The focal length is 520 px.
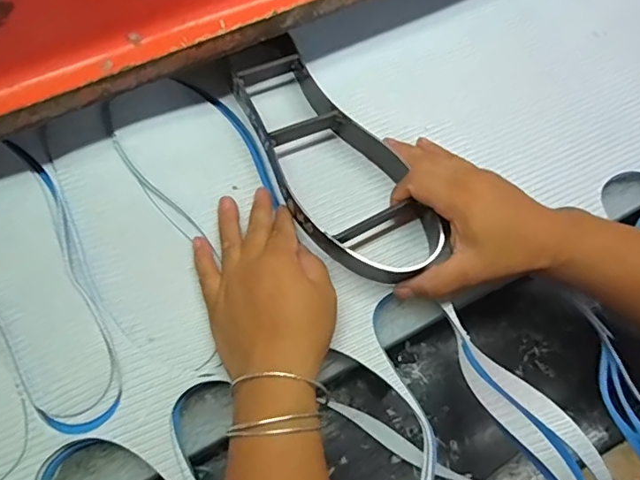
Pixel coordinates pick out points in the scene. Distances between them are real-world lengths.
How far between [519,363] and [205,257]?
275mm

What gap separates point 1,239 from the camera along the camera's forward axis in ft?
1.284

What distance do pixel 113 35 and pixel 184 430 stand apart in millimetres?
291

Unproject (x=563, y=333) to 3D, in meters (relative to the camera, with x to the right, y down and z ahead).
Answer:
(0.209, 0.081, 0.450)

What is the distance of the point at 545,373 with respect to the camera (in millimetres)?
436

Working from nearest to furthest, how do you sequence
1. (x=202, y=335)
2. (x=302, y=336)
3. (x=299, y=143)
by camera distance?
(x=302, y=336) → (x=202, y=335) → (x=299, y=143)

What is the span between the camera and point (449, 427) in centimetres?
41.3

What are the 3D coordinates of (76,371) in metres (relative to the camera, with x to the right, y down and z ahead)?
(-0.174, 0.094, 0.363)

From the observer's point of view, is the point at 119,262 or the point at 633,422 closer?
the point at 633,422

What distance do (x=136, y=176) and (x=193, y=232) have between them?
6.8 cm

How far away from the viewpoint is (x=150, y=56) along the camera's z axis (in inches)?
15.23

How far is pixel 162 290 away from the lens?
1.287 feet

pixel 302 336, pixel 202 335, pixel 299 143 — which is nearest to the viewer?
pixel 302 336

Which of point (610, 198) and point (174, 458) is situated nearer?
point (174, 458)

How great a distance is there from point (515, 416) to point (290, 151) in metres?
0.268

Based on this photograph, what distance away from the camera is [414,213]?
430 mm

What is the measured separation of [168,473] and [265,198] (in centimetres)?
21.4

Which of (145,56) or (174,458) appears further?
(145,56)

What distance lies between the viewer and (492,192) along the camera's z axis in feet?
1.266

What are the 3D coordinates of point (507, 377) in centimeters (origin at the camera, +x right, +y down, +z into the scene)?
(12.1, 9.0, 33.7)

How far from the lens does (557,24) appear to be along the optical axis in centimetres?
54.0

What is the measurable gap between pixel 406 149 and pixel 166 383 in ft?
0.876

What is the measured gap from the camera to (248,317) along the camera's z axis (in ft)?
1.129
